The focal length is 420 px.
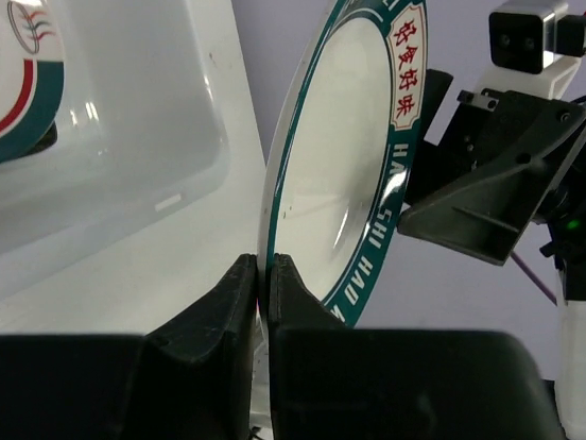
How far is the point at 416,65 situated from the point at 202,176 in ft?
0.70

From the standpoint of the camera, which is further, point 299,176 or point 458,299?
point 458,299

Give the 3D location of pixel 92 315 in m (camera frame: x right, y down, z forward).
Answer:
(-0.209, 0.099, 0.424)

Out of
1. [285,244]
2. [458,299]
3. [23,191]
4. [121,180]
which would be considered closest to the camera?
[285,244]

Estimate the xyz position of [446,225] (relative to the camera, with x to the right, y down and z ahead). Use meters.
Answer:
(0.086, 0.003, 0.235)

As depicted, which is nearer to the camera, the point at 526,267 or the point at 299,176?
the point at 299,176

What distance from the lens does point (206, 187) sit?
15.09 inches

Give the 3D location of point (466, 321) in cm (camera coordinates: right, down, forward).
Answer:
(32.2, 18.8, 78.0)

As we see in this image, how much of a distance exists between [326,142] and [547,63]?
17.4 centimetres

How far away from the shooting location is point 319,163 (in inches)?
8.07

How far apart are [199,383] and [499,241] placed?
24.3 cm

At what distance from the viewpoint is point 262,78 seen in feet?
2.57

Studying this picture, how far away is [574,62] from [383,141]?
0.13 meters

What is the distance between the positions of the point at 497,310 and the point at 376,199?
1.936ft

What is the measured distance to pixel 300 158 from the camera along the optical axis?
18.5 cm

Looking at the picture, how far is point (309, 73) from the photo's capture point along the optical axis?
12.7 cm

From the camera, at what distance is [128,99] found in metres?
0.42

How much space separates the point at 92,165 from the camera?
434 millimetres

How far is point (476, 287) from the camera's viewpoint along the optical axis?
2.473 ft

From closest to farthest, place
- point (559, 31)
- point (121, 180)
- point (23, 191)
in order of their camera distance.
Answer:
point (559, 31) → point (23, 191) → point (121, 180)

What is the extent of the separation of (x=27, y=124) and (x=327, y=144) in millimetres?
251

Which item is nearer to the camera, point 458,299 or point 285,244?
point 285,244

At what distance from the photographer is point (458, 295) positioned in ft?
2.53
